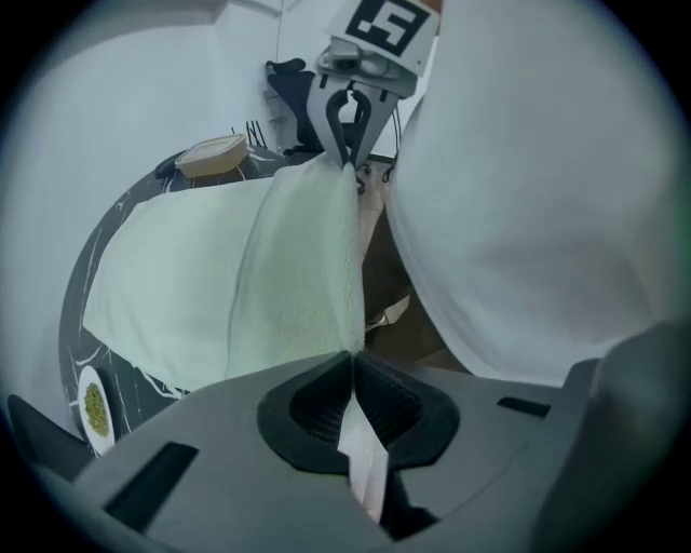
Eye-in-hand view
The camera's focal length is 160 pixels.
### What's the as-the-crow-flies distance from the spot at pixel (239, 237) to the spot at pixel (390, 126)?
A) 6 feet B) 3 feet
A)

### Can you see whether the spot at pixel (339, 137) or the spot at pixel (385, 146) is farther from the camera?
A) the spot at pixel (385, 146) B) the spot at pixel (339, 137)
A)

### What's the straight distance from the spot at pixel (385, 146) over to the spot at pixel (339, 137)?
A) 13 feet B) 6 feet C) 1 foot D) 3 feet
B)

